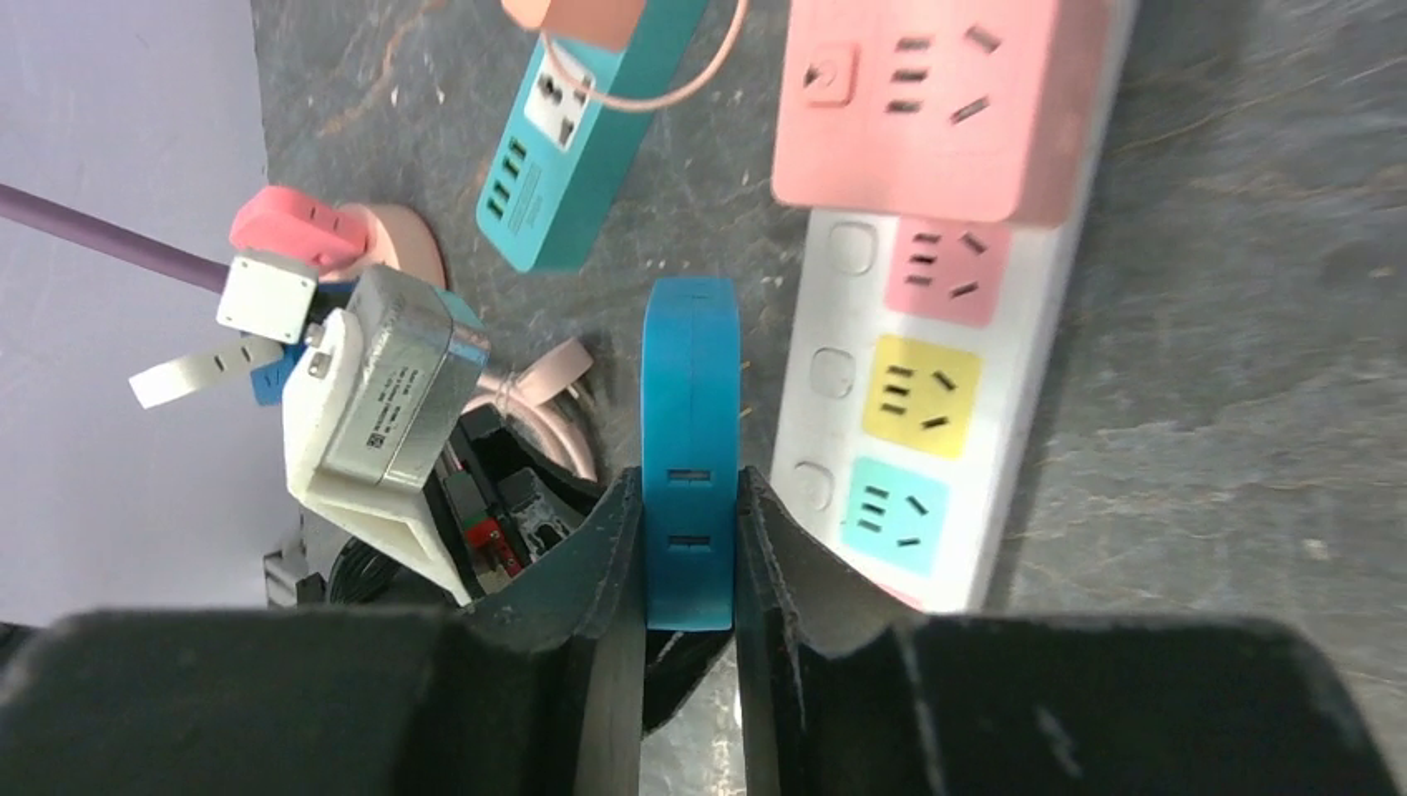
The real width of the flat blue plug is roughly 1.7 cm.
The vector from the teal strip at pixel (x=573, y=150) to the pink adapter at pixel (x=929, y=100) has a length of 18.3 cm.
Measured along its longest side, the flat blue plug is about 6.7 cm.
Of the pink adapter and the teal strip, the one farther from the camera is the teal strip.
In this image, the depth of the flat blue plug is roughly 12.3 cm.
